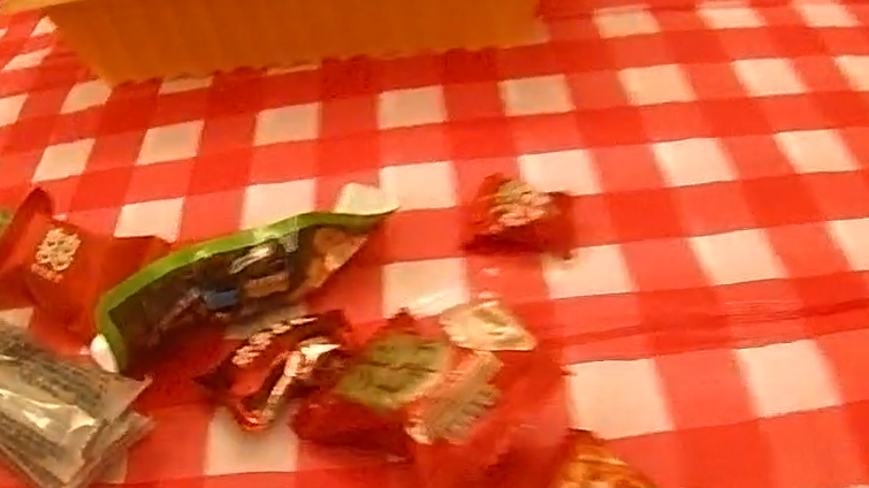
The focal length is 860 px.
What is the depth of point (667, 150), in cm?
32.4
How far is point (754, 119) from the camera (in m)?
0.33
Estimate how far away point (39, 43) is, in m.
0.49
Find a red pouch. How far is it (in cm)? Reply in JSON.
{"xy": [513, 215], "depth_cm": 29.3}
